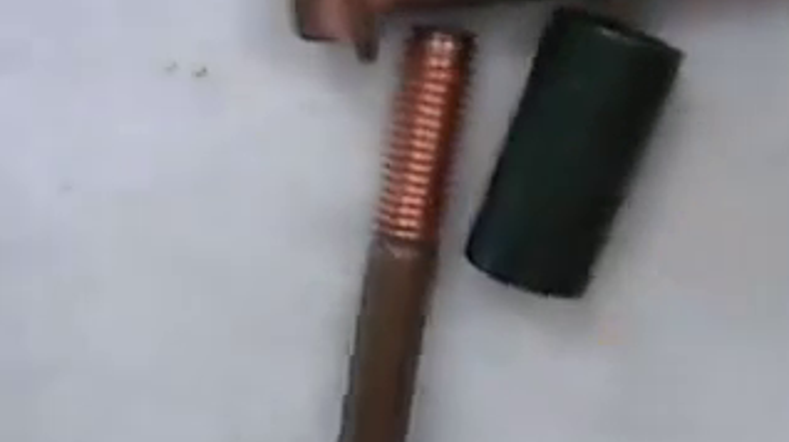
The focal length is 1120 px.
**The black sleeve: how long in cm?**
4.1

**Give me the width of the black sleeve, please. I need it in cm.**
2.0

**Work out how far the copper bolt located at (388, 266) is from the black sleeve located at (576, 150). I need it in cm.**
3.5

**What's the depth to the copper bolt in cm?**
17.3

